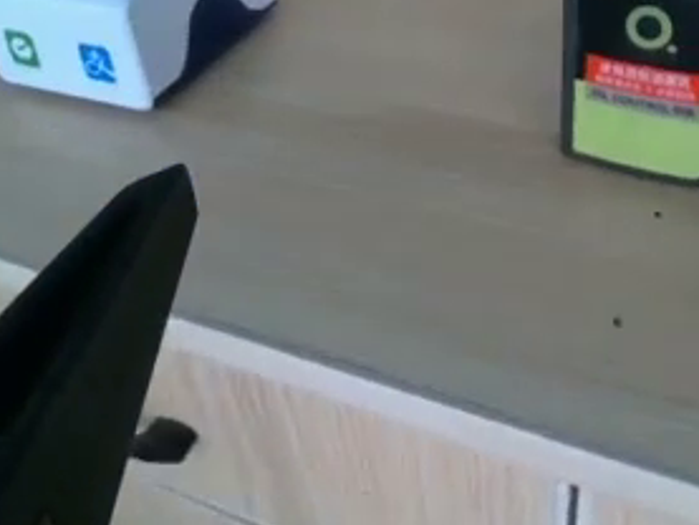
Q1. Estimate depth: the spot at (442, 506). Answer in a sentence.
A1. The camera sees the spot at (442, 506) at a depth of 27.9 cm.

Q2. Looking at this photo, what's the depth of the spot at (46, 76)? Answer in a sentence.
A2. From where the picture was taken, the spot at (46, 76) is about 39.0 cm away.

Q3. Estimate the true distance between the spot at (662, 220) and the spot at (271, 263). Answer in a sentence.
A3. The estimated distance from the spot at (271, 263) to the spot at (662, 220) is 14.1 cm.

